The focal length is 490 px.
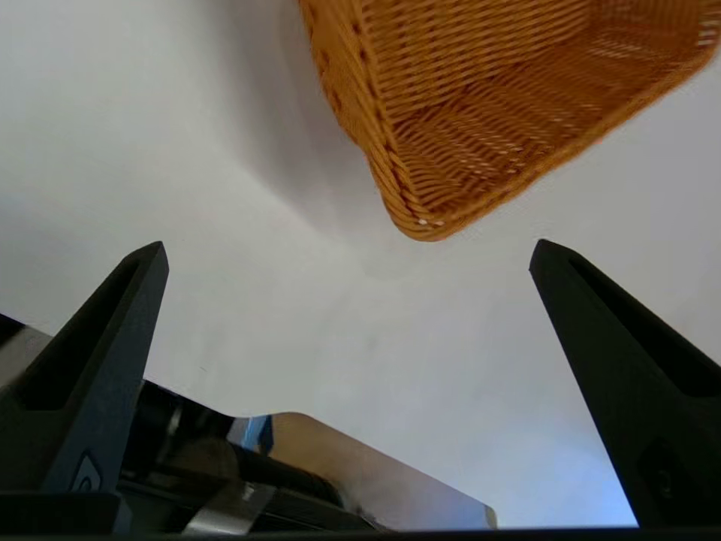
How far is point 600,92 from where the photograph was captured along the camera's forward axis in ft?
1.06

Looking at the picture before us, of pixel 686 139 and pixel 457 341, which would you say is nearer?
pixel 457 341

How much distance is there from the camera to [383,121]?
0.21 m

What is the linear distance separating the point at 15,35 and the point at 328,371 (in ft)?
0.87

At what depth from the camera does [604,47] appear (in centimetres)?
35.6

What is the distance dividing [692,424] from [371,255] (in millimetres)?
267

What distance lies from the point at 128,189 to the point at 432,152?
0.562 ft

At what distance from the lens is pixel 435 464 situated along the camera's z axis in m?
0.47

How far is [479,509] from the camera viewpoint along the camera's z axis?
54.5cm

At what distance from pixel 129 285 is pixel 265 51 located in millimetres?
194

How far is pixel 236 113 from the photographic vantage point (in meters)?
0.26

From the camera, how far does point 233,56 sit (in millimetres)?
244

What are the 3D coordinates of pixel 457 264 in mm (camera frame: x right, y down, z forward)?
(75, -4, 389)

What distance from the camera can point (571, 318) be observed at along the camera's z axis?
111 millimetres

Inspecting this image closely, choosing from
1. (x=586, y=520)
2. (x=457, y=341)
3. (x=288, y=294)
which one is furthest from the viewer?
(x=586, y=520)

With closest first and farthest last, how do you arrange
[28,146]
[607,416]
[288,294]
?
[607,416]
[28,146]
[288,294]

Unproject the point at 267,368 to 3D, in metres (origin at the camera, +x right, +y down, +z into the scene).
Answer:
(-0.063, 0.066, 0.322)

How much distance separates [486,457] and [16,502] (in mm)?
516

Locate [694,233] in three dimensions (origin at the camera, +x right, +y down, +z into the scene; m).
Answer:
(0.382, -0.042, 0.587)

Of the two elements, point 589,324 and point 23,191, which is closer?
point 589,324

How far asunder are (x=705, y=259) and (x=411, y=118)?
0.51 metres

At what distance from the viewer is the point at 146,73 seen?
225mm
